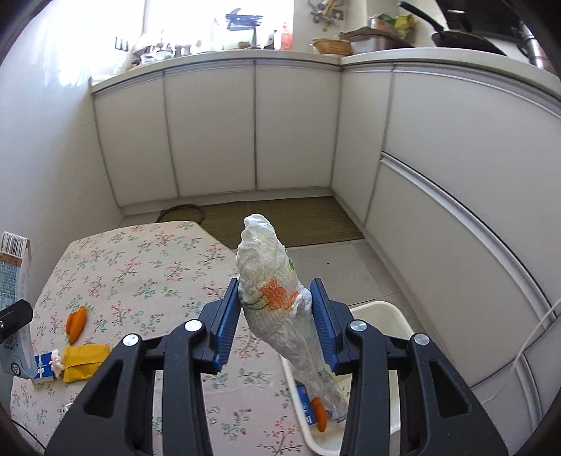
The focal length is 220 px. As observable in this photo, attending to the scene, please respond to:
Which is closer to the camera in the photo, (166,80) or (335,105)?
(166,80)

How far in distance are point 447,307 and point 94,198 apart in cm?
139.9

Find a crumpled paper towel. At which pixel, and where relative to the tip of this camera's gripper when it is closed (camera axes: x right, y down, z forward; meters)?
(270, 298), offset (-0.004, -0.006, -0.032)

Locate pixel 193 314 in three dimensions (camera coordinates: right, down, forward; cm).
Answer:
(-14.0, 13.8, 32.7)

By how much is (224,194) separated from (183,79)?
2.025ft

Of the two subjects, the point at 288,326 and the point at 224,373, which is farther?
the point at 224,373

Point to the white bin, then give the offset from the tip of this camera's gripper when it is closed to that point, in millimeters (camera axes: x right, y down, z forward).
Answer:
(386, 316), offset (201, 118, 210)

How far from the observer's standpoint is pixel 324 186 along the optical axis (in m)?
1.136

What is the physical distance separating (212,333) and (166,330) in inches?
11.74

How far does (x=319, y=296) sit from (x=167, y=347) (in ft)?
0.234

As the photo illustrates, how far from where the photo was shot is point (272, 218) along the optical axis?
1.027m

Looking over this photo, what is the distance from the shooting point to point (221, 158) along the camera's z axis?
0.951m

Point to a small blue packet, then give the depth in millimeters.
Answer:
(305, 400), 363 millimeters

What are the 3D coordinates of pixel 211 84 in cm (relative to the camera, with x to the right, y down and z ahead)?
(-27.5, -62.6, 73.2)

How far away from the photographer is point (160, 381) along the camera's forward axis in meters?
0.215

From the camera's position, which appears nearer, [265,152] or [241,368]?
[241,368]

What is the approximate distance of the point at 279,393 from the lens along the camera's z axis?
0.228 metres

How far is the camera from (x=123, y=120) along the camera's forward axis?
71.7cm

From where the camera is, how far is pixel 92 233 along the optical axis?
732 millimetres

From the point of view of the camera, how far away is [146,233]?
483mm
